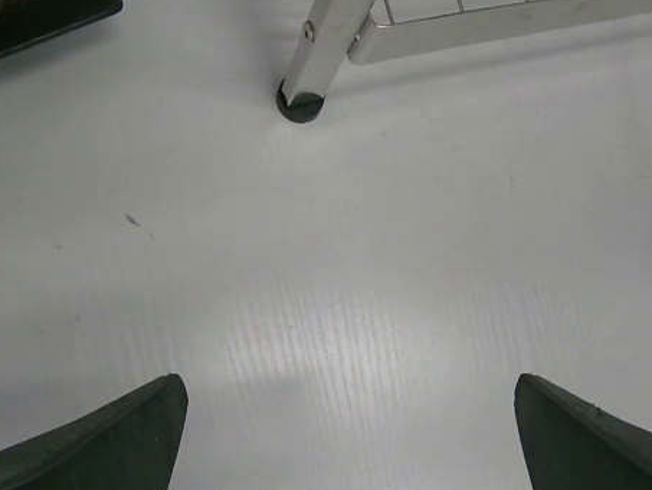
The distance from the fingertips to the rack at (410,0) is 25.4 centimeters.
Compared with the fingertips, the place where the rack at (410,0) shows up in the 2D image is higher.
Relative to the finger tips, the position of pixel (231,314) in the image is higher.
